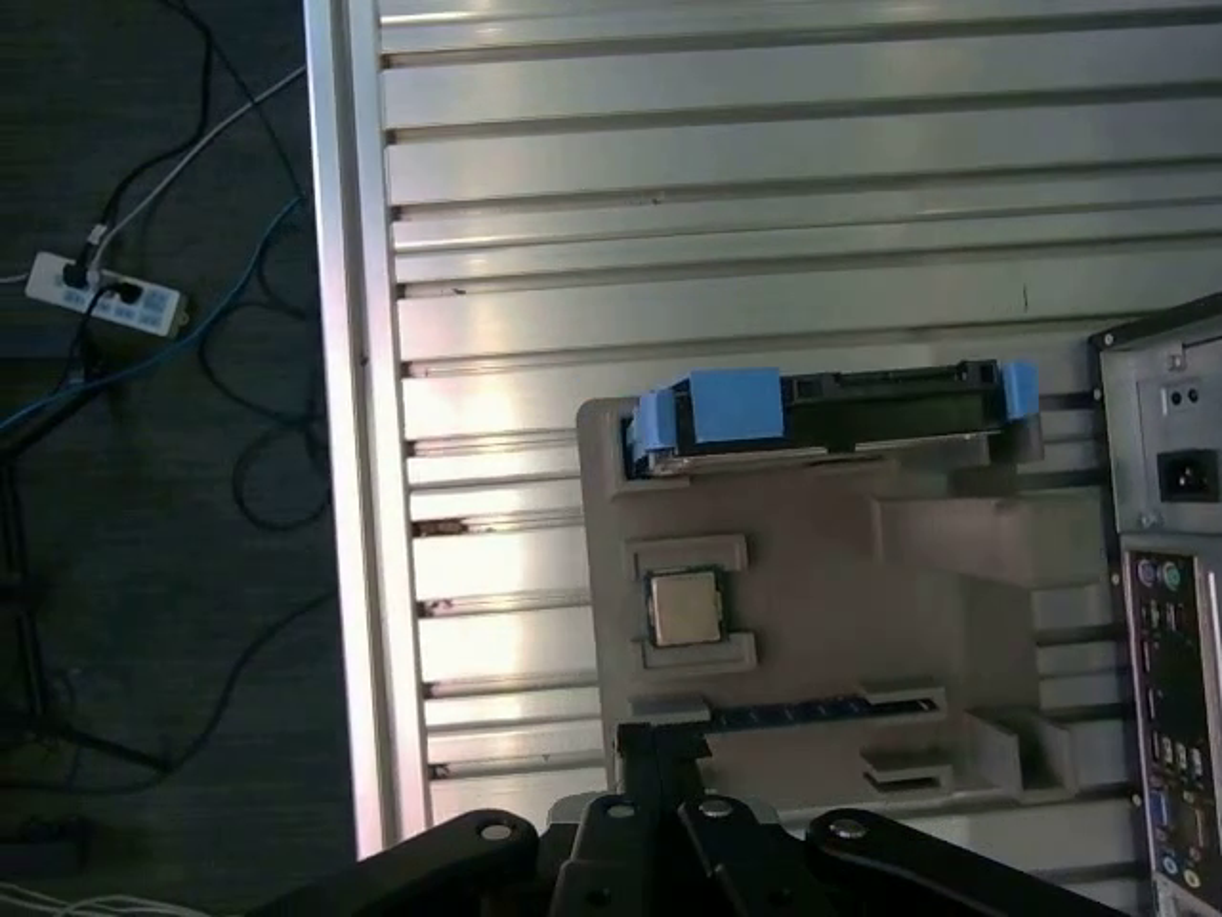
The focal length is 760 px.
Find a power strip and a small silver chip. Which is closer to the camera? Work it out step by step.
Power strip: pixel (159, 314), depth: about 119.4 cm
Small silver chip: pixel (684, 600), depth: about 35.7 cm
Depths: 35.7 < 119.4
Closer to the camera: small silver chip
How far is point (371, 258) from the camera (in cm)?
38.1
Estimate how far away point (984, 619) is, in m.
0.375
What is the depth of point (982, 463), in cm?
34.2
